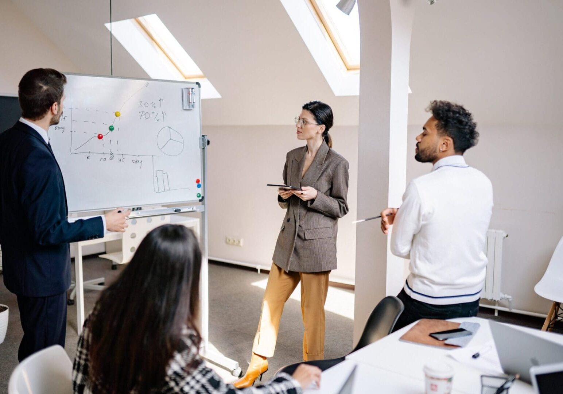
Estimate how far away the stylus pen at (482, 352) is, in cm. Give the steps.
Edges: (472, 358), (491, 346)
Real size across the line of sight ~ 7.1 cm
Size in pixels = sqrt((491 - 472)**2 + (358 - 346)**2) = 22 px
Focal length ~ 500 px
Distance from the camera = focal length * real size / size in pixels = 500 * 7.1 / 22 = 161.4 cm
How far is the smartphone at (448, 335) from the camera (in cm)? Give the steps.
Edges: (432, 337), (469, 331)
Real size across the line of sight ~ 12.7 cm
Size in pixels = sqrt((469 - 432)**2 + (337 - 331)**2) = 37 px
Distance from the camera = focal length * real size / size in pixels = 500 * 12.7 / 37 = 171.6 cm
